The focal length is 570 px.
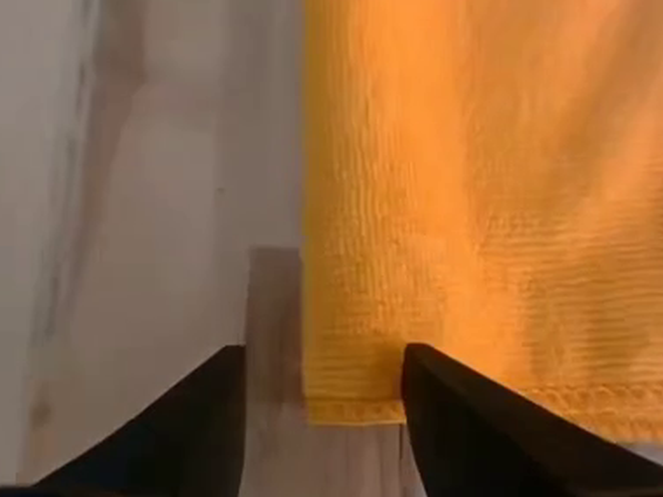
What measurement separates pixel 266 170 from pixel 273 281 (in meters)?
0.027

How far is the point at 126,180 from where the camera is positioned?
13.5 cm

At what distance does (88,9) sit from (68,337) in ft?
0.272

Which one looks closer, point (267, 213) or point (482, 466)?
point (482, 466)

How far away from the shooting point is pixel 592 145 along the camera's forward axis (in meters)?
0.136

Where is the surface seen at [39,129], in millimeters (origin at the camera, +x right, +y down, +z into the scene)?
(-73, -30, 136)

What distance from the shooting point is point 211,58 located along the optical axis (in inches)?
5.51

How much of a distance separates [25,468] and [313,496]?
69 mm

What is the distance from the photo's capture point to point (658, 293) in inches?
5.08

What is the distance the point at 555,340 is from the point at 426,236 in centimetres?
3.6

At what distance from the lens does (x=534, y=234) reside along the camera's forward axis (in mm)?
132

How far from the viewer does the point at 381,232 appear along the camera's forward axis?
0.401 feet

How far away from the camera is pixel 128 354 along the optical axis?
12.9 centimetres

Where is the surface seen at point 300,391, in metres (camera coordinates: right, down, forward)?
(-0.007, 0.033, 0.129)

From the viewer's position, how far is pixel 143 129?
137 mm

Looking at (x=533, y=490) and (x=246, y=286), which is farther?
(x=246, y=286)

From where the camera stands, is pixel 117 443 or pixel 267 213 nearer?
pixel 117 443

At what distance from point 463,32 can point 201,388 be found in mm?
105

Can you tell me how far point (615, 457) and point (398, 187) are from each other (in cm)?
7.2

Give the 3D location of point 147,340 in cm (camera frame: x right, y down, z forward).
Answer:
(-4.4, 2.2, 13.0)

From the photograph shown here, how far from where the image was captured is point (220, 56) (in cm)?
14.0
